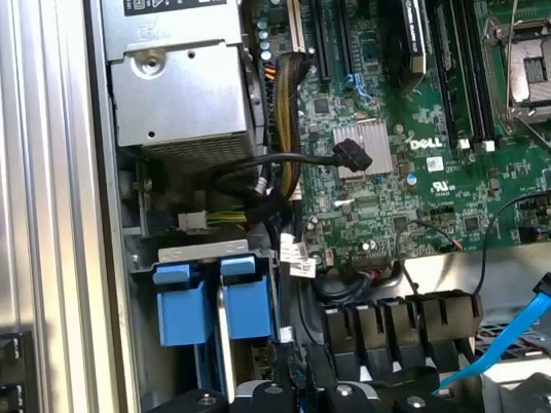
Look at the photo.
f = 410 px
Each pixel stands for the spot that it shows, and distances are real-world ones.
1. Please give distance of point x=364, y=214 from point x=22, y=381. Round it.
32 centimeters.
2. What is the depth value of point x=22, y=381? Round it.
33 centimeters.
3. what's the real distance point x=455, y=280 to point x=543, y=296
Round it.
13 centimeters.
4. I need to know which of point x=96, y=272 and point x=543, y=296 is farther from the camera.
Point x=96, y=272.
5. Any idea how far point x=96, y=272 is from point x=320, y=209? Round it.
21 centimeters.
